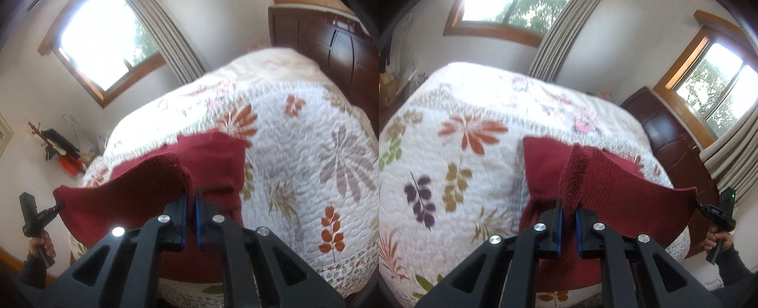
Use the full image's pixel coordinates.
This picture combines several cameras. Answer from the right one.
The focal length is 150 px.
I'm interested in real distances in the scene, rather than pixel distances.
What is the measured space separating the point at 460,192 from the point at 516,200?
128 millimetres

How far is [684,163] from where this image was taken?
984mm

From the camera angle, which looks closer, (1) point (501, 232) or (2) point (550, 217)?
(2) point (550, 217)

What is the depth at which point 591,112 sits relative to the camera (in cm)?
113.9

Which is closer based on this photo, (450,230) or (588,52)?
(450,230)

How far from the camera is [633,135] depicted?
1144mm

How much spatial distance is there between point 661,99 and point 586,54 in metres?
1.096

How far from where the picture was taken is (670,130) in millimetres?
1153

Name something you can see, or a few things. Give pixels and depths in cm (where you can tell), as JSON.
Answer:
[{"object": "dark wooden headboard", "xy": [670, 142], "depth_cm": 113.6}, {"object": "bed", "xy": [450, 142]}]

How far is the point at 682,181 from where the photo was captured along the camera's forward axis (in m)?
0.966

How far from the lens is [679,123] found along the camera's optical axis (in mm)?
1090

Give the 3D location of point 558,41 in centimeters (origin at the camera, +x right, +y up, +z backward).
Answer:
(-11.8, 142.9, -128.5)

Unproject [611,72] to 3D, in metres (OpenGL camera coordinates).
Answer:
(0.632, 1.300, -1.775)

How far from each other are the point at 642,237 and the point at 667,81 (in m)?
1.966

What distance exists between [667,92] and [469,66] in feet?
6.763

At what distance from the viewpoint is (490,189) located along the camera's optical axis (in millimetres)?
272

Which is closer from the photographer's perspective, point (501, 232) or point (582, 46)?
point (501, 232)

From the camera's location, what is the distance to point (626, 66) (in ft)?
5.545
